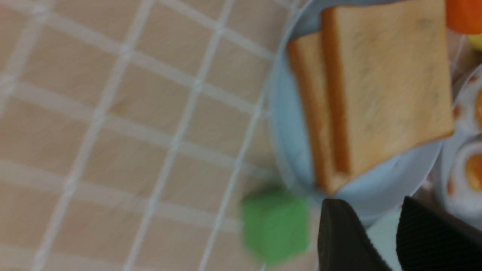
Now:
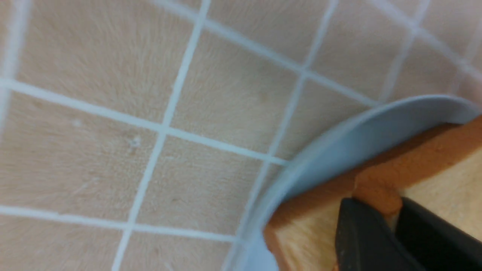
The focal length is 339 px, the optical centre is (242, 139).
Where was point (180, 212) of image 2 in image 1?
[240, 41]
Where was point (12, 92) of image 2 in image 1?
out of view
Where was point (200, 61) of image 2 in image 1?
out of view
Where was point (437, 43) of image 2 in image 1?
out of view
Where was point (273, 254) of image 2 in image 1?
[295, 76]
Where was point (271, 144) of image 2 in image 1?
[291, 10]
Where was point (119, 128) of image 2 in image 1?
out of view
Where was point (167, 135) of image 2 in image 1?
out of view
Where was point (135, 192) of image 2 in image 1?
[217, 19]
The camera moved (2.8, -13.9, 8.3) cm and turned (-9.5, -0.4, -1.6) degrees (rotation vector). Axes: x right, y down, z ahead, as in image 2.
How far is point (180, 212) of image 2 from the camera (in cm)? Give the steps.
Same point in image 1: (240, 41)
Lens distortion: small
Without the rotation = (240, 41) rotated by (9.5, 0.4, 1.6) degrees = (246, -24)
Disparity in y = -24 - 212 = -236 px
Pixels from centre = -24 - 139 = -163 px
Depth = (focal length * move down - pixels from centre * move ahead) / disparity = (339 * (-13.9) - (-163) * 8.3) / (-236) = (-4712.1 - (-1352.9)) / (-236) = -3359.2 / (-236) = 14.2 cm
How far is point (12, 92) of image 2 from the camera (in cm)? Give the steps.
Same point in image 1: out of view, so can't triangulate
Depth: about 10.4 cm
